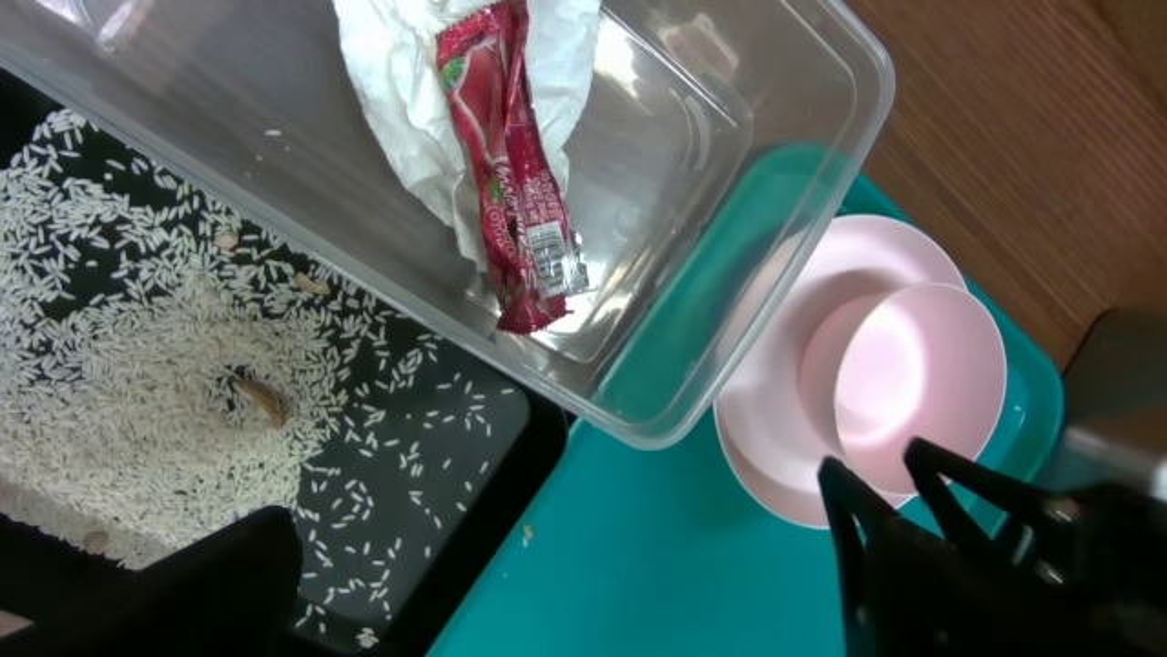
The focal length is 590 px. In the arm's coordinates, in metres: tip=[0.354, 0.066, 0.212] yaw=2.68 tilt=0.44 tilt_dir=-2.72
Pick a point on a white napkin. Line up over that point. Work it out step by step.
White napkin: pixel (391, 28)
Where the gripper would land: (461, 348)
Offset right in the picture ~ -0.030 m
Offset up in the picture ~ 0.137 m
Picture right, in the arm's axes = (cos(yaw), sin(yaw)) = (cos(2.68), sin(2.68)) = (-0.895, 0.445)
Picture up, in the arm's axes = (-sin(yaw), cos(yaw)) = (-0.445, -0.895)
Move = offset right * picture right + offset up * picture up = -0.030 * (-0.895, 0.445) + 0.137 * (-0.445, -0.895) = (-0.034, -0.136) m
Target = tip + move = (0.354, 0.066) + (-0.034, -0.136) = (0.320, -0.070) m
Length of the move = sqrt((-0.034)**2 + (-0.136)**2) = 0.140 m
Lined up before the move (within 0.02 m)? 0.140 >= 0.02, so no
